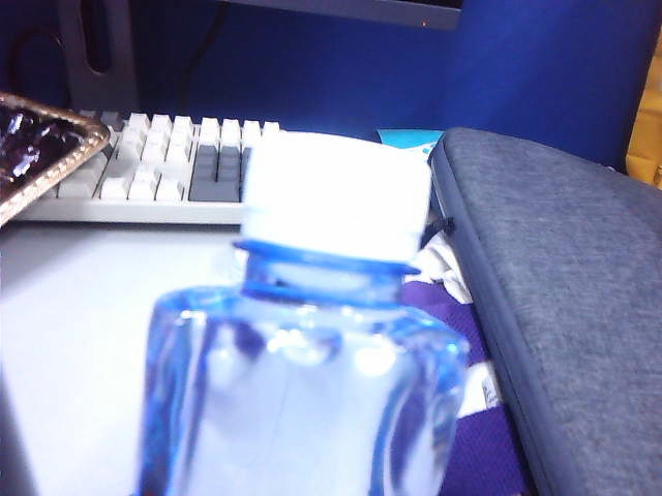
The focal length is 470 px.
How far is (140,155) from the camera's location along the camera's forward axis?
0.412m

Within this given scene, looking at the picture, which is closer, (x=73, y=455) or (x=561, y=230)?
(x=73, y=455)

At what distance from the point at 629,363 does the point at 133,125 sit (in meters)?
0.426

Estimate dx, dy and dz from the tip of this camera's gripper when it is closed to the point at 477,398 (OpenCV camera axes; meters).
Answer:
(0.071, 0.030, 0.112)

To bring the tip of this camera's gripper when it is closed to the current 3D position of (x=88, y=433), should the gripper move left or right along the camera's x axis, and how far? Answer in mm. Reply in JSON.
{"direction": "left", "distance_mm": 108}

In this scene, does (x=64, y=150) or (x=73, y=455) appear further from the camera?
(x=64, y=150)

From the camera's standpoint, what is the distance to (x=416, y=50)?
48.9 cm

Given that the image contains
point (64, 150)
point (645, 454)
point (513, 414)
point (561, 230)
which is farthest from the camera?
point (64, 150)

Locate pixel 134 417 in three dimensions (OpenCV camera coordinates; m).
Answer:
(-0.100, 0.085, 0.234)

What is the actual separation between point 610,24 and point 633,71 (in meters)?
0.059

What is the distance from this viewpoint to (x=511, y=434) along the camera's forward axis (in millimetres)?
187

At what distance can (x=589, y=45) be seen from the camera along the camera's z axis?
1.609ft

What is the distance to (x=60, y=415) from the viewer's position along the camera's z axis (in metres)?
0.229

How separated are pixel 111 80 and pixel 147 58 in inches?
1.68

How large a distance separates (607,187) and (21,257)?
0.409m

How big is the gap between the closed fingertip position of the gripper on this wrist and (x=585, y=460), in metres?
0.117

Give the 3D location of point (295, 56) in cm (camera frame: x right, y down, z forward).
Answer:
(-4.3, -19.6, 48.6)

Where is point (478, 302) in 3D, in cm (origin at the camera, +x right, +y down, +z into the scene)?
(6.9, 2.7, 23.1)

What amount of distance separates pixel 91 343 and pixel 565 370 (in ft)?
0.813

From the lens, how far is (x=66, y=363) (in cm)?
25.8

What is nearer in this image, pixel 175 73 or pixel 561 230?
pixel 561 230

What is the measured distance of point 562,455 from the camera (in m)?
0.161

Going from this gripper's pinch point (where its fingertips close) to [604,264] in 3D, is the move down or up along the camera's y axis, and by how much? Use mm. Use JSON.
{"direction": "up", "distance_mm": 28}

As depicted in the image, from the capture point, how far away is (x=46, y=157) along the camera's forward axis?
1.085ft

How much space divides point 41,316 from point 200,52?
30.7cm

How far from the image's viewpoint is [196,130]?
18.24 inches

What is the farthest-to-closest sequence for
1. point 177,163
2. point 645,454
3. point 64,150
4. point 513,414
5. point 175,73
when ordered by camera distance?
point 175,73, point 177,163, point 64,150, point 513,414, point 645,454
